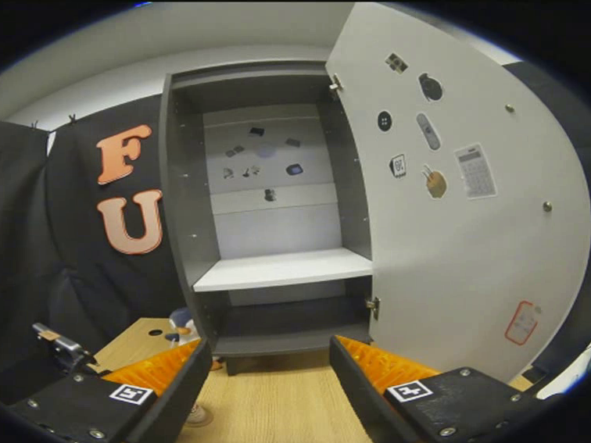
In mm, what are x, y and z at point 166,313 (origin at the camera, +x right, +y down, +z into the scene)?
(-557, 446, 902)

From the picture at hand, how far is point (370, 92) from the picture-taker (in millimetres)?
369

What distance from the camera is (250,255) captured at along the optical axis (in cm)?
78.1

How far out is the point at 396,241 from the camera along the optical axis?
15.09 inches

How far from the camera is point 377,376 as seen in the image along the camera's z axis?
8.7 centimetres

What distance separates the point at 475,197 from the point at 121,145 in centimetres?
120.0

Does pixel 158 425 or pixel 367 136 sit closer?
pixel 158 425

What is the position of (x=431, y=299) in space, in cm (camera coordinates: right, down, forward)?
(19.1, 11.4, 29.1)

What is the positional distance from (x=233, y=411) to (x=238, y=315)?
0.391 metres

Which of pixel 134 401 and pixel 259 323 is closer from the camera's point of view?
pixel 134 401

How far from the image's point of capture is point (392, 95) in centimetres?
30.6

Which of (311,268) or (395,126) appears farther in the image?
(311,268)

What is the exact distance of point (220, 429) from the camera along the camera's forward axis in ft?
0.950

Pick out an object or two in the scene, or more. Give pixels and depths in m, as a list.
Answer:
- cabinet door (468, 233): 0.213 m

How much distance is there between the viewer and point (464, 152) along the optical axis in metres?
0.201

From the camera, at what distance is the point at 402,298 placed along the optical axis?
374 mm

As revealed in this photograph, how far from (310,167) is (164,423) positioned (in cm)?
79.7

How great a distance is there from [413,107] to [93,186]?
3.913 ft
